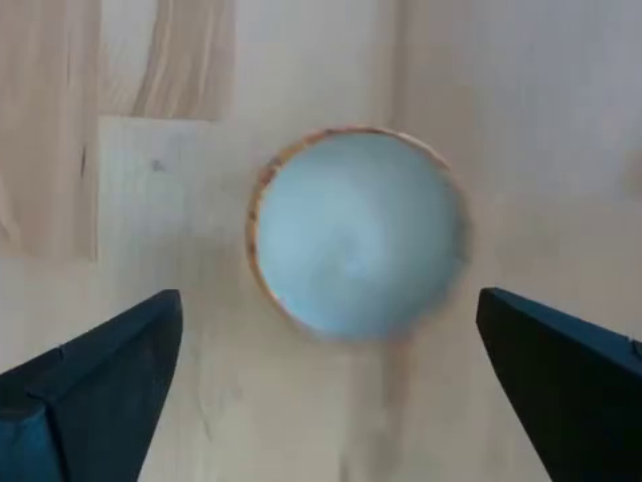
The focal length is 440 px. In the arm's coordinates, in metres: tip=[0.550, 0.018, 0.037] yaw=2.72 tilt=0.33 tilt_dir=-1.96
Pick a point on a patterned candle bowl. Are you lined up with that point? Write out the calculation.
Patterned candle bowl: at (360, 226)
Going straight down, the gripper lands at: (333, 296)
Offset right in the picture: about 0.008 m
Offset up in the picture: about 0.022 m
Picture right, in the arm's axes = (cos(yaw), sin(yaw)) = (cos(2.72), sin(2.72)) = (-0.912, 0.409)
Picture up, in the arm's axes = (-sin(yaw), cos(yaw)) = (-0.409, -0.912)
Move = offset right * picture right + offset up * picture up = 0.008 * (-0.912, 0.409) + 0.022 * (-0.409, -0.912) = (-0.016, -0.017) m
Target = tip + move = (0.550, 0.018) + (-0.016, -0.017) = (0.534, 0.001) m
Distance to move = sqrt((-0.016)^2 + (-0.017)^2) = 0.023 m
Lined up (within 0.02 m)? 0.023 >= 0.02, so no
